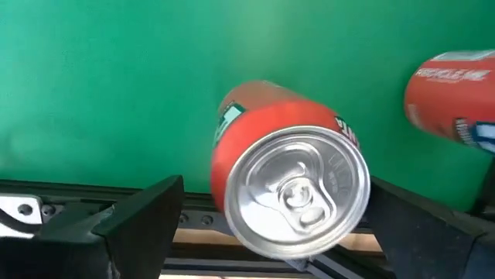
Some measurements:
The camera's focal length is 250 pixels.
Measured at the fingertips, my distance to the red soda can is 19mm.
